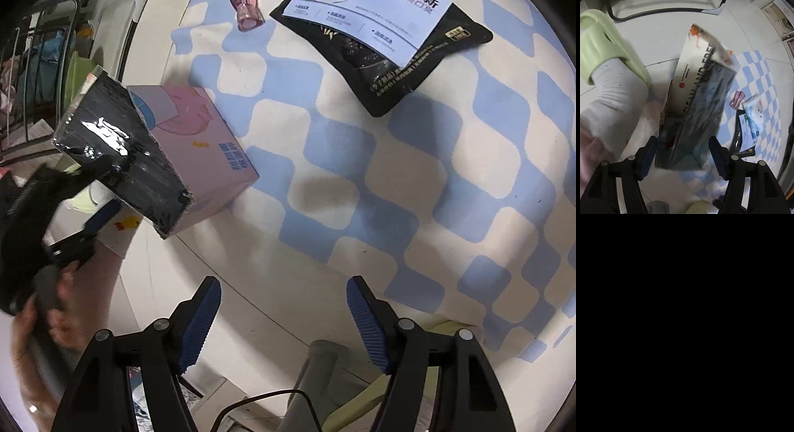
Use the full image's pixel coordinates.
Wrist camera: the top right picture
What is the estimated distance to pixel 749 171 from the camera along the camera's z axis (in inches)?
2.36

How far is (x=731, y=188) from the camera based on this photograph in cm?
4.3

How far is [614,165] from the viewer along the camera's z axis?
6.0 cm

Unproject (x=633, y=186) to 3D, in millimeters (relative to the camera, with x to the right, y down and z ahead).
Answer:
(-34, 50, 43)

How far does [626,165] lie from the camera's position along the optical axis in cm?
6.0

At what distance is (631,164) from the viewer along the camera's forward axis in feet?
0.205

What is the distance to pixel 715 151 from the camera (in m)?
0.091

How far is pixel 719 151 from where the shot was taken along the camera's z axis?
0.086 metres

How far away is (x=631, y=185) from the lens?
0.043m

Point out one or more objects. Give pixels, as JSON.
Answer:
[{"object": "white sock", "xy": [617, 92]}]
